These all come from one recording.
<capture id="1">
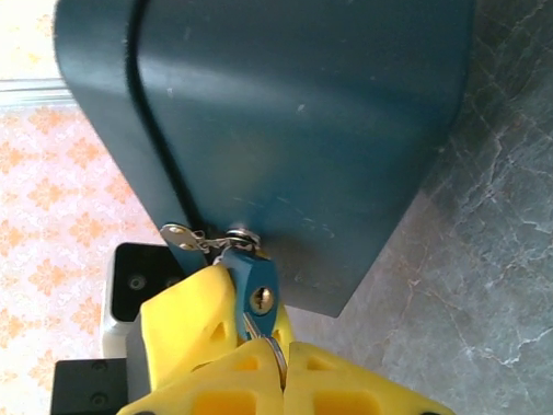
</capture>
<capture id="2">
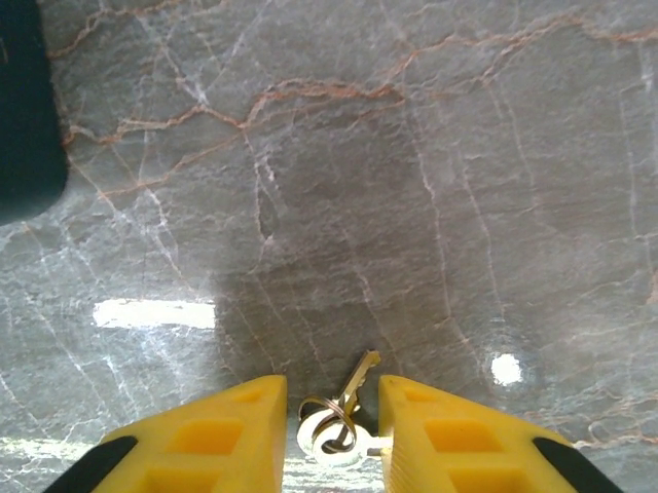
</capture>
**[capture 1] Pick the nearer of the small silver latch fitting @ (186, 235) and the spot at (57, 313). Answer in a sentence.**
Comparing the small silver latch fitting @ (186, 235) with the spot at (57, 313), the nearer to the camera is the small silver latch fitting @ (186, 235).

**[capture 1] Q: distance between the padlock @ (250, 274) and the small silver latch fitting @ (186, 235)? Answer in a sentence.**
Taking depth into account, the padlock @ (250, 274) and the small silver latch fitting @ (186, 235) are 3.2cm apart.

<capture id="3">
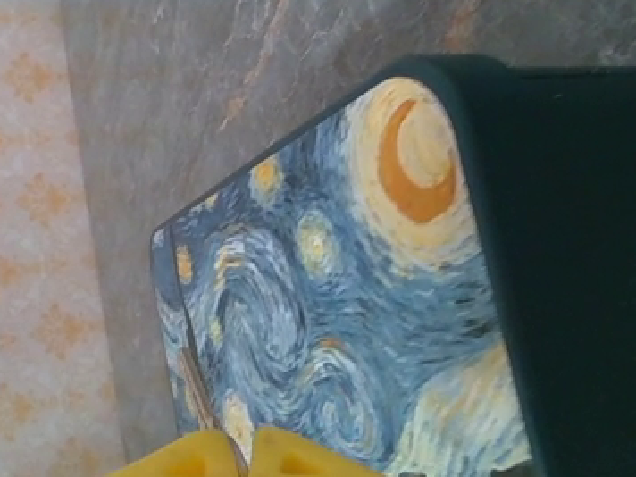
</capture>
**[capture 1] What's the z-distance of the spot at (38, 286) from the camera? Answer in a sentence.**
Seen from the camera, the spot at (38, 286) lies at a depth of 69.2cm.

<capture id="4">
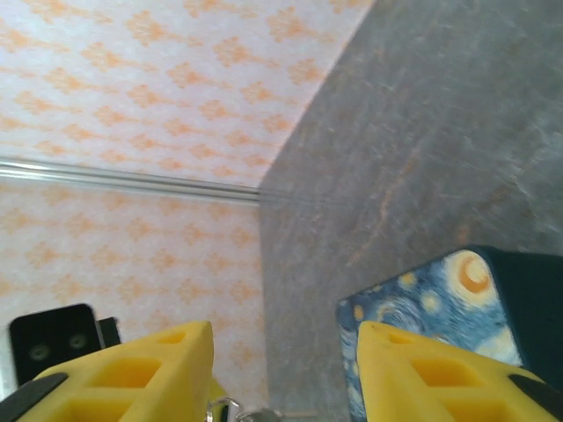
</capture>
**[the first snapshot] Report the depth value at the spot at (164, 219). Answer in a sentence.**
From where the picture was taken, the spot at (164, 219) is about 13.6cm away.

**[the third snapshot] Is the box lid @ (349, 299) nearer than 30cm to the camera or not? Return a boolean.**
true

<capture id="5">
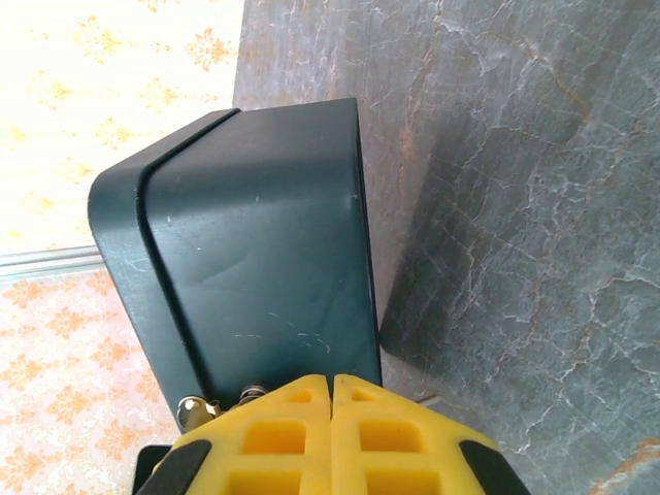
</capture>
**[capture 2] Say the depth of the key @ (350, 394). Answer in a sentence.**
The key @ (350, 394) is at a depth of 9.2cm.

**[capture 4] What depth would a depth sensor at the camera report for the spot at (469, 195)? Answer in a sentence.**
From the lens, the spot at (469, 195) is about 28.9cm away.

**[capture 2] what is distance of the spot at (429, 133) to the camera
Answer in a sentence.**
The estimated depth of the spot at (429, 133) from the camera is 7.7cm.

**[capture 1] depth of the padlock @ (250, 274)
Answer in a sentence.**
The padlock @ (250, 274) sits 12.4cm from the camera.

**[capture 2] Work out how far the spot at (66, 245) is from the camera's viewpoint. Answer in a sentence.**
Measured from the camera, the spot at (66, 245) is 8.5cm away.

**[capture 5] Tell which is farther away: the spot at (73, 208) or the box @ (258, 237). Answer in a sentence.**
Comparing the spot at (73, 208) with the box @ (258, 237), the object at greater depth is the spot at (73, 208).

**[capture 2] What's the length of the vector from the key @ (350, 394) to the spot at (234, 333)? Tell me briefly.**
Straight-line distance, the key @ (350, 394) to the spot at (234, 333): 3.0cm.

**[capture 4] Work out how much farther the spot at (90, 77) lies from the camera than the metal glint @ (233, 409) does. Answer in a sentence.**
How much farther the spot at (90, 77) is than the metal glint @ (233, 409) from the camera: 41.1cm.

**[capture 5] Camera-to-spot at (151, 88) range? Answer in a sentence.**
The z-distance from the camera to the spot at (151, 88) is 52.7cm.

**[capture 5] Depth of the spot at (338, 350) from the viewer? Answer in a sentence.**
From where the picture was taken, the spot at (338, 350) is about 11.6cm away.

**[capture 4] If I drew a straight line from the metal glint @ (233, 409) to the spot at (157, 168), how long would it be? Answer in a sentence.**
The real-world distance between the metal glint @ (233, 409) and the spot at (157, 168) is approximately 75.4cm.

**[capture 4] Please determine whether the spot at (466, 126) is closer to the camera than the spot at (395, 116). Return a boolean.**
true

